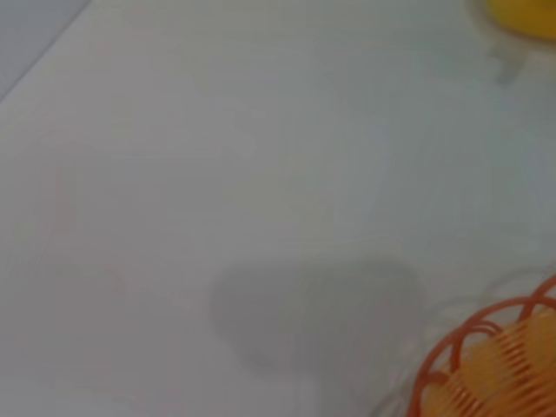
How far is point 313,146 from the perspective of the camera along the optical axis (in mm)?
339

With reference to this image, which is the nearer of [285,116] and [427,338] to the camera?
[427,338]

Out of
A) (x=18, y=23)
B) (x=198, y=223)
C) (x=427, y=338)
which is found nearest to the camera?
(x=427, y=338)

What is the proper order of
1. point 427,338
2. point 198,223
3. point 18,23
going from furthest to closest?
point 18,23
point 198,223
point 427,338

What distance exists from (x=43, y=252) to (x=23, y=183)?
6.2cm

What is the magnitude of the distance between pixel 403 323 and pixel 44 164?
0.259 m

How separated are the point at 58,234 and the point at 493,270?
0.254 m

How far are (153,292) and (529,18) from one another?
0.303 m

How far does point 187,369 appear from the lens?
0.884 ft

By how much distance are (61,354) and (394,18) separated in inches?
12.57

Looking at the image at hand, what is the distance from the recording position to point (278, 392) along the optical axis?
0.256 meters

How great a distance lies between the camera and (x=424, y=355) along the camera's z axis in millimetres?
256

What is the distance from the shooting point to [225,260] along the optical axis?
30.2 centimetres

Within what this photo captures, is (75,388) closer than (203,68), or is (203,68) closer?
(75,388)

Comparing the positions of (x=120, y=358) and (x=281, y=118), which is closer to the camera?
(x=120, y=358)

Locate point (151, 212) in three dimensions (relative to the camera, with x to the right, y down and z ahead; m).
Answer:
(-0.075, 0.001, 0.330)

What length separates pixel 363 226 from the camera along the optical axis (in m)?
0.301

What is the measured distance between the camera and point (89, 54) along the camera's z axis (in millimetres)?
424

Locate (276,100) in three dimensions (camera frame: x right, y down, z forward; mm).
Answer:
(3, -77, 368)

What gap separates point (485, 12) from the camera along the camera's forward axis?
15.18 inches

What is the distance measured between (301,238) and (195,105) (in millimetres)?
138

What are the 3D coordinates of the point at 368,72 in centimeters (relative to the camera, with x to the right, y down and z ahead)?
(6.7, -9.6, 36.9)

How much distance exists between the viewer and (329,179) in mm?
323
